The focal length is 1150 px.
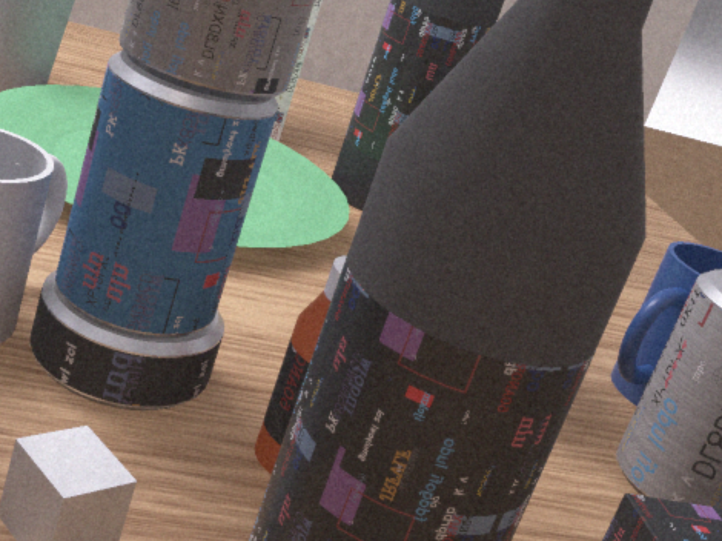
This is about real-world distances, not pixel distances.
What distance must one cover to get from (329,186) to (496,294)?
0.519 metres

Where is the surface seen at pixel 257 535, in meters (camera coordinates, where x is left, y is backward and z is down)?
(0.032, -0.361, 0.082)

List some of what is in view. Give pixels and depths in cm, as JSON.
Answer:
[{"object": "bottle", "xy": [478, 278], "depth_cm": 29.5}, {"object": "block", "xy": [65, 498], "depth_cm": 38.2}]

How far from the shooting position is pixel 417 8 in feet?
2.543

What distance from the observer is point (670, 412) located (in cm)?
56.5

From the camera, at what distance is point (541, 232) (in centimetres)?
28.9

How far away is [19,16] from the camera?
2.580ft

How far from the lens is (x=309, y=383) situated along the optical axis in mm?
340

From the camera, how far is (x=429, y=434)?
12.29 inches

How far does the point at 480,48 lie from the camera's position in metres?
0.305

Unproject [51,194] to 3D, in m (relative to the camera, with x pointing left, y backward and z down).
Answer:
(0.152, -0.558, -0.037)

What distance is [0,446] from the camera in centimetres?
45.0
